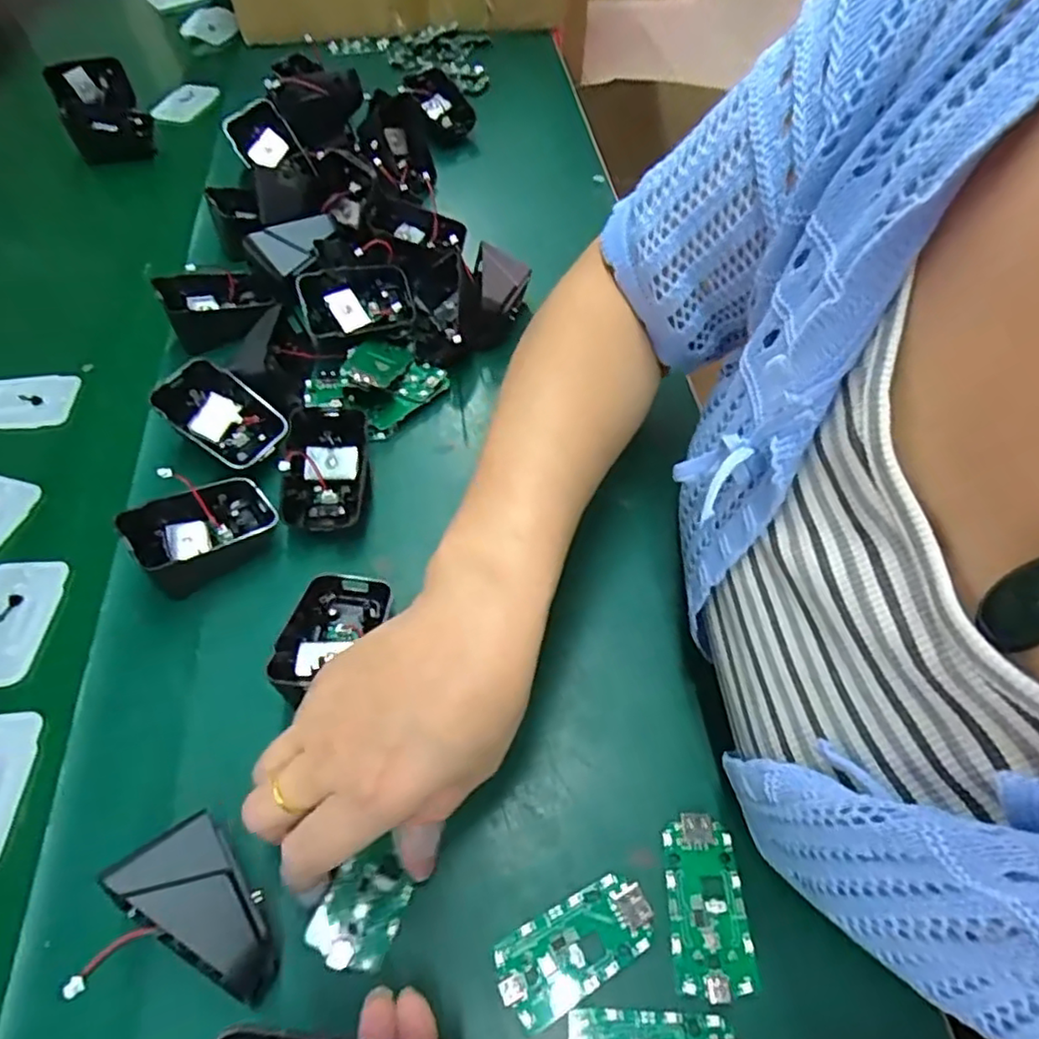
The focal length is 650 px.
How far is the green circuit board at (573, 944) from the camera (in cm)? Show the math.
Edge pixels: (501, 1000), (644, 895)
True size ≈ 6.9 cm
Size in pixels = √((644 - 501)² + (1000 - 895)²) = 177 px
Distance = focal length × true size / size in pixels = 650 × 6.9 / 177 = 25.3 cm
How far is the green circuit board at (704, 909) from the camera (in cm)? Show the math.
Edge pixels: (683, 812), (722, 1006)
True size ≈ 7.9 cm
Size in pixels = √((722 - 683)² + (1006 - 812)²) = 198 px
Distance = focal length × true size / size in pixels = 650 × 7.9 / 198 = 25.9 cm
